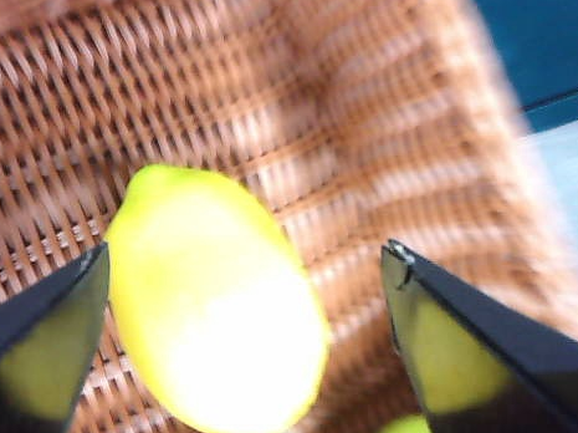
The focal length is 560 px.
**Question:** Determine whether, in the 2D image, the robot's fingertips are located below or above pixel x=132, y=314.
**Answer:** The robot's fingertips appear above pixel x=132, y=314 in the 2D image.

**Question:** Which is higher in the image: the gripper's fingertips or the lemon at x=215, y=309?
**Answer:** In the image, the gripper's fingertips appear higher than the lemon at x=215, y=309.

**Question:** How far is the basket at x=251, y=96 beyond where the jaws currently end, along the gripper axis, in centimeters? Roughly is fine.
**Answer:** 9 cm more.

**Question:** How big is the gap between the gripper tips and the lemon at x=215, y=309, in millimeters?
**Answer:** Looks like 36 mm.

